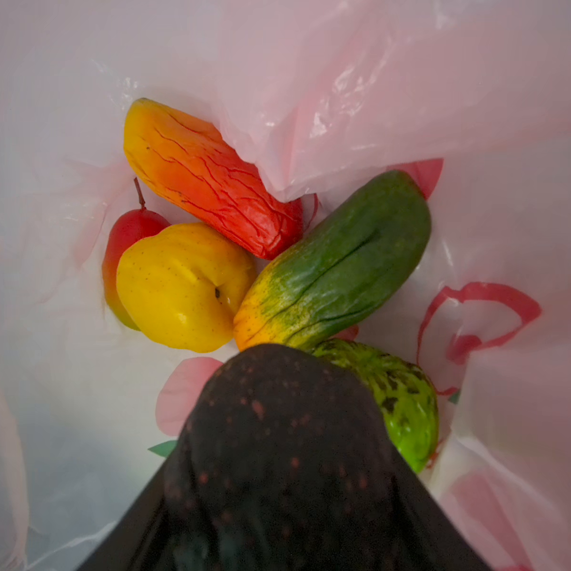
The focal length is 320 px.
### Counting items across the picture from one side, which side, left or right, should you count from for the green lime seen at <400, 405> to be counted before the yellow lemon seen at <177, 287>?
Right.

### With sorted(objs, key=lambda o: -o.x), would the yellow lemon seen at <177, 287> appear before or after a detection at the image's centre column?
After.

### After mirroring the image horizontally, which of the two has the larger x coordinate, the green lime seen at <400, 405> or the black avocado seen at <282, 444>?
The black avocado.

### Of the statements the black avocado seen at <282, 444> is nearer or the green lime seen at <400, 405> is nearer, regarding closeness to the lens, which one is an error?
The green lime is nearer.

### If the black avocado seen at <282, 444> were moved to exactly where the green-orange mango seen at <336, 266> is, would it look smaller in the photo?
Yes.

